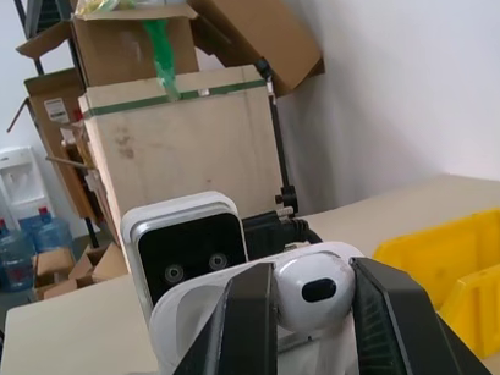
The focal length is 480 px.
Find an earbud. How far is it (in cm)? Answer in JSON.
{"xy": [313, 281], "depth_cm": 9.4}
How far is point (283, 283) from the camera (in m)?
0.094
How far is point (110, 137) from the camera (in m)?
1.015
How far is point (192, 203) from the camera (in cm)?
19.4
